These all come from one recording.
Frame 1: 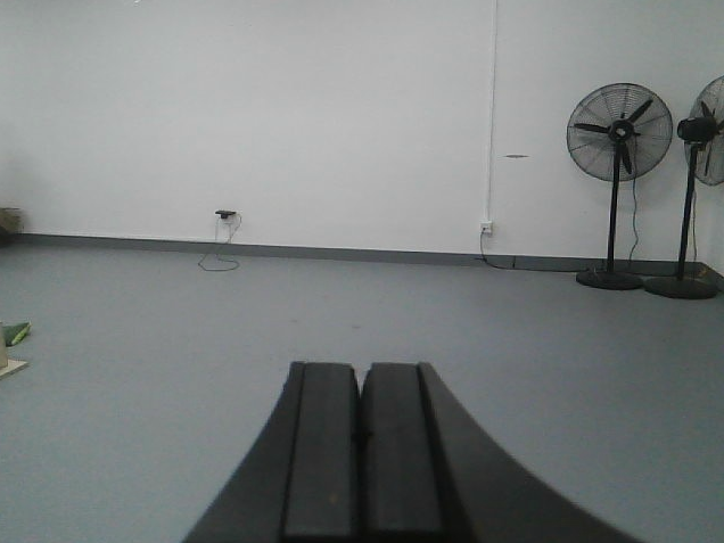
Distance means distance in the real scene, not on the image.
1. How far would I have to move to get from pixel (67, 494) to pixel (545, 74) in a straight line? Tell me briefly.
Going straight from pixel (67, 494) to pixel (545, 74) covers 355 cm.
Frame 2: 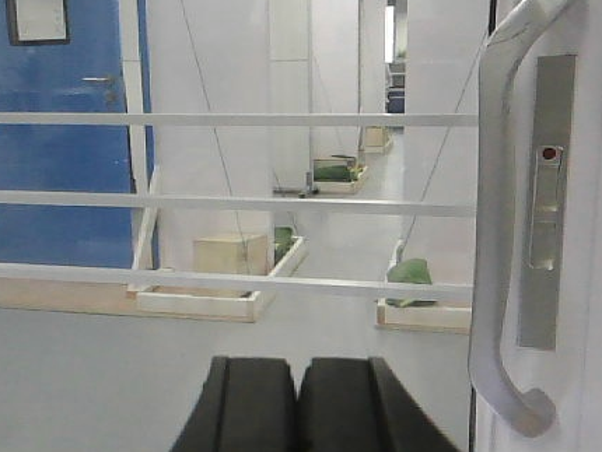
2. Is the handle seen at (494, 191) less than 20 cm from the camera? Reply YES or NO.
NO
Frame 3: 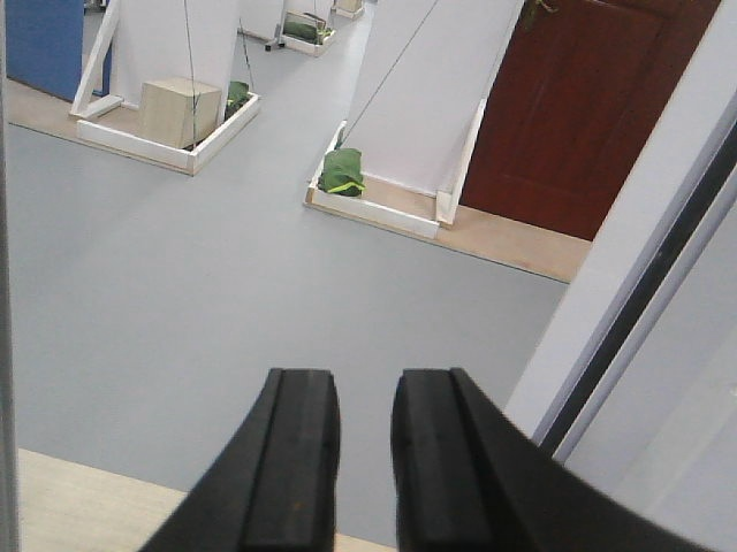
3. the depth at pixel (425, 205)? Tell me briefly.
Pixel (425, 205) is at a depth of 293 cm.
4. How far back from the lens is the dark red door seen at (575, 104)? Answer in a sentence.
The dark red door seen at (575, 104) is at a depth of 279 cm.
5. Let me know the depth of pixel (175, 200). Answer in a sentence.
The estimated depth of pixel (175, 200) from the camera is 234 cm.
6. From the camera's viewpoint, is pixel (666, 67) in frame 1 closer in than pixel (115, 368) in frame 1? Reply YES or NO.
NO
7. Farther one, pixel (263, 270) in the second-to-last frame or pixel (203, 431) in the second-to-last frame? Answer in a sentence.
Out of pixel (263, 270) in the second-to-last frame and pixel (203, 431) in the second-to-last frame, the one further from the camera is pixel (263, 270) in the second-to-last frame.
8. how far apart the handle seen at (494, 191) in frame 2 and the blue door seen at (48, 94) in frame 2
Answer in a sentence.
The vector from the handle seen at (494, 191) in frame 2 to the blue door seen at (48, 94) in frame 2 has a length of 37 cm.
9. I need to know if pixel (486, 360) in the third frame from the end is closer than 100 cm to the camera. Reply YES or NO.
NO
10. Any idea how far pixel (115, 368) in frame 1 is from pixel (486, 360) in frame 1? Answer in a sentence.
The actual distance between pixel (115, 368) in frame 1 and pixel (486, 360) in frame 1 is close to 164 cm.
